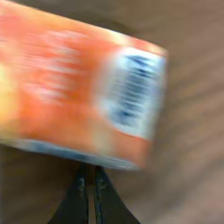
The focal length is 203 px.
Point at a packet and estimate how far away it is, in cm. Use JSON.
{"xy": [55, 93], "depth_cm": 7.2}
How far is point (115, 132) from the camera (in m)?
0.074
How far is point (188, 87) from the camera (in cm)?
11.1
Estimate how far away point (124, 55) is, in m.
0.077
